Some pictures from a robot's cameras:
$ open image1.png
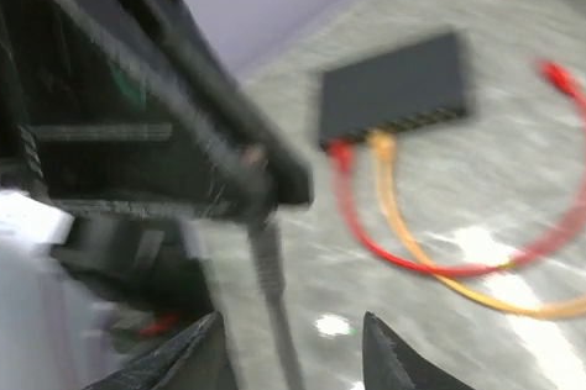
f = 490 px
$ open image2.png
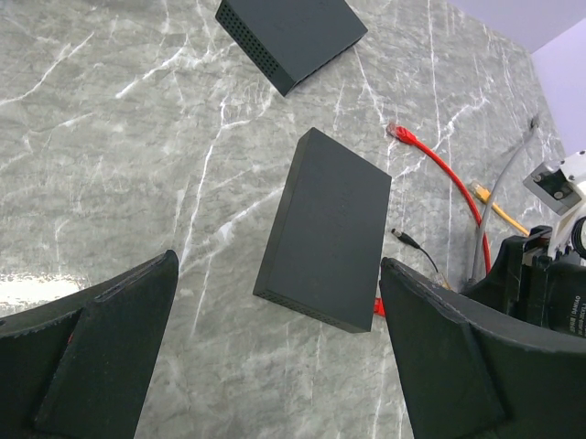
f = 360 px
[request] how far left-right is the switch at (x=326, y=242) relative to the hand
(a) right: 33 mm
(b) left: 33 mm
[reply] a
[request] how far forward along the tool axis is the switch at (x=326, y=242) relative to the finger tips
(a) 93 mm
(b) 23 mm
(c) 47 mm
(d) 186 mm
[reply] a
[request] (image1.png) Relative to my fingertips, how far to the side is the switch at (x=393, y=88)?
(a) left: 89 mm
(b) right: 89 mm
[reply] b
